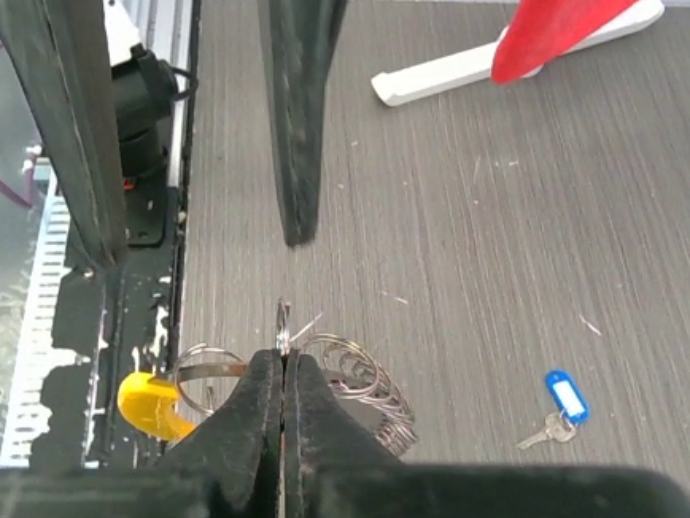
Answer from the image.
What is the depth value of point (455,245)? 61.3 cm
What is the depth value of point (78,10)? 10.5 cm
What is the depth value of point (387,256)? 59.9 cm
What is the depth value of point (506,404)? 54.1 cm
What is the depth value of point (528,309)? 58.8 cm
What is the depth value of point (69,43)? 9.9 cm
